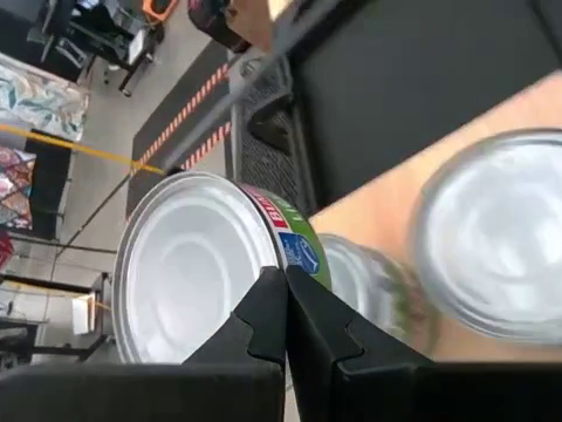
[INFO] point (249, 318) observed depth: 0.07 m.
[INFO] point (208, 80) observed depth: 2.68 m.
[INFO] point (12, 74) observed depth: 4.50 m.
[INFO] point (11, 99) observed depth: 4.57 m.
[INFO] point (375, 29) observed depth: 0.39 m.
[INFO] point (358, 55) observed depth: 0.40 m.
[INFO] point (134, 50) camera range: 4.00 m.
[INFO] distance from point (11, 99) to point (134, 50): 1.96 m.
